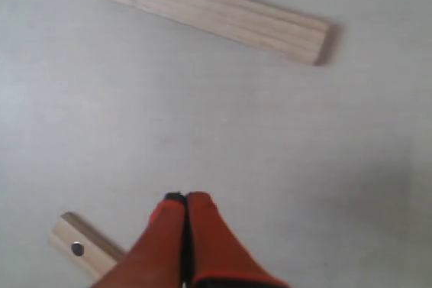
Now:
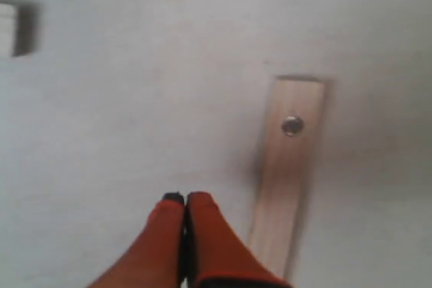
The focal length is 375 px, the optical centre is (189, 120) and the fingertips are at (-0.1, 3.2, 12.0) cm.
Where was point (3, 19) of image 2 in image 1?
[316, 33]
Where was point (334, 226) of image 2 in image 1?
out of view
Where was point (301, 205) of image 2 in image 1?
out of view
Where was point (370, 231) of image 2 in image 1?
out of view
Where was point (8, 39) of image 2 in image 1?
[316, 50]
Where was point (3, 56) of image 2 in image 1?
[307, 63]
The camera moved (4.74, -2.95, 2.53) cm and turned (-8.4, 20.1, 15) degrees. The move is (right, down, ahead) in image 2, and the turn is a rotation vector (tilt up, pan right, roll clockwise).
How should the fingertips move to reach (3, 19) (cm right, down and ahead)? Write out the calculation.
In image 1: (316, 33)
Lens distortion: small
Corrected for the turn = (316, 33) rotated by (8.4, -20.1, -15) degrees = (150, -36)
Shift in x = 150 - 3 = 147 px
Pixels from centre = 150 - 189 = -39 px
Depth = (focal length × move right - pixels from centre × move ahead) / shift = (375 × 4.74 - (-39) × 2.53) / 147 = (1777.5 - (-98.67)) / 147 = 1876.17 / 147 = 12.8 cm
Right of the camera = (x - centre x) × depth / focal length = (3 - 189) × 12.8 / 375 = -6.3 cm
Down from the camera = (y - centre y) × depth / focal length = (19 - 120) × 12.8 / 375 = -3.4 cm
From the fingertips = (right, down, depth) - fingertips = (-6.3, -3.4, 12.8) - (-0.1, 3.2, 12.0) = (-6.2, -6.6, 0.8) cm
Between the fingers? no
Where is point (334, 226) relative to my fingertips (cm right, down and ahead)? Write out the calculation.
In image 1: out of view, so can't triangulate
Estimated depth ≈ 16.9 cm
Right of the camera = (x - centre x) × depth / focal length = (334 - 189) × 16.9 / 375 = 6.5 cm
Down from the camera = (y - centre y) × depth / focal length = (226 - 120) × 16.9 / 375 = 4.8 cm
From the fingertips = (right, down, depth) - fingertips = (6.5, 4.8, 16.9) - (-0.1, 3.2, 12.0) = (6.6, 1.6, 4.9) cm
Between the fingers? no
